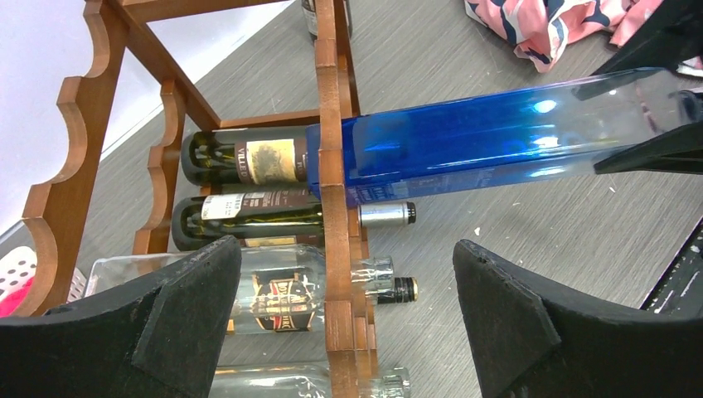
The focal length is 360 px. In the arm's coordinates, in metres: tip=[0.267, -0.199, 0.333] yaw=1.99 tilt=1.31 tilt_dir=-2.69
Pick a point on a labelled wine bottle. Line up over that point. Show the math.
Labelled wine bottle: at (279, 302)
Where the gripper would land: (381, 325)
Gap right in the picture ≈ -0.096 m
Gap up in the picture ≈ 0.012 m
Picture right, in the arm's axes = (cos(yaw), sin(yaw)) = (cos(1.99), sin(1.99)) = (-0.407, 0.913)
Picture up, in the arm's axes = (-sin(yaw), cos(yaw)) = (-0.913, -0.407)
Move = gap right × picture right + gap up × picture up = -0.096 × (-0.407, 0.913) + 0.012 × (-0.913, -0.407) = (0.028, -0.093) m
Goal = tip + move = (0.267, -0.199) + (0.028, -0.093) = (0.295, -0.292) m
Length of the move = √(0.028² + (-0.093)²) = 0.097 m
Lined up already (within 0.02 m)? 0.097 ≥ 0.02, so no
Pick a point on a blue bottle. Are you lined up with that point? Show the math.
Blue bottle: at (530, 134)
Where the gripper would land: (381, 325)
Gap right in the picture ≈ 0.122 m
Gap up in the picture ≈ 0.105 m
Picture right, in the arm's axes = (cos(yaw), sin(yaw)) = (cos(1.99), sin(1.99)) = (-0.407, 0.913)
Picture up, in the arm's axes = (-sin(yaw), cos(yaw)) = (-0.913, -0.407)
Move = gap right × picture right + gap up × picture up = 0.122 × (-0.407, 0.913) + 0.105 × (-0.913, -0.407) = (-0.146, 0.069) m
Goal = tip + move = (0.267, -0.199) + (-0.146, 0.069) = (0.121, -0.130) m
Length of the move = √((-0.146)² + 0.069²) = 0.161 m
Lined up (within 0.02 m)? 0.161 ≥ 0.02, so no
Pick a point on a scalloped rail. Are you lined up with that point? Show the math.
Scalloped rail: at (57, 205)
Where the gripper would land: (381, 325)
Gap right in the picture ≈ -0.215 m
Gap up in the picture ≈ 0.056 m
Picture right, in the arm's axes = (cos(yaw), sin(yaw)) = (cos(1.99), sin(1.99)) = (-0.407, 0.913)
Picture up, in the arm's axes = (-sin(yaw), cos(yaw)) = (-0.913, -0.407)
Move = gap right × picture right + gap up × picture up = -0.215 × (-0.407, 0.913) + 0.056 × (-0.913, -0.407) = (0.036, -0.219) m
Goal = tip + move = (0.267, -0.199) + (0.036, -0.219) = (0.303, -0.418) m
Length of the move = √(0.036² + (-0.219)²) = 0.222 m
Lined up (within 0.02 m)? 0.222 ≥ 0.02, so no
